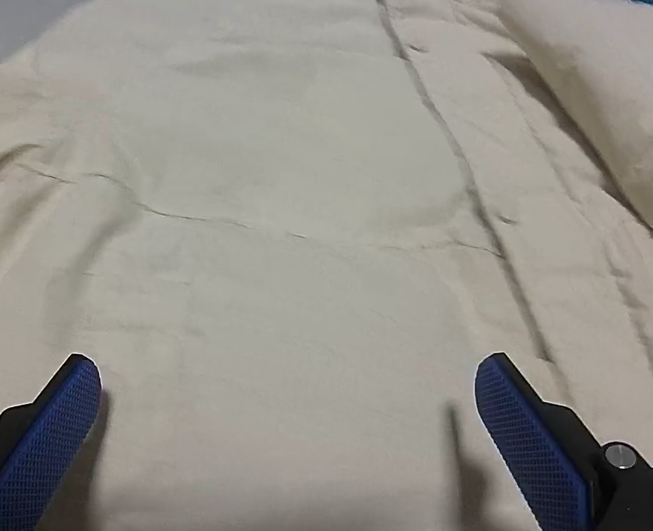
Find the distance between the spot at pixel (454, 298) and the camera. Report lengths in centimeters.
I'd estimate 17.8 centimeters.

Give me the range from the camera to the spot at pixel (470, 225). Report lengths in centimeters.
I'd estimate 20.7 centimeters.

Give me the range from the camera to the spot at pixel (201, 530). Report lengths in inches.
The spot at pixel (201, 530) sits about 4.1 inches away.

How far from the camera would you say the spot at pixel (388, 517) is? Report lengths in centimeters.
About 11.2 centimeters.

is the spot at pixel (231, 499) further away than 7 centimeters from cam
Yep

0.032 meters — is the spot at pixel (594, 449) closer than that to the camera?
Nope

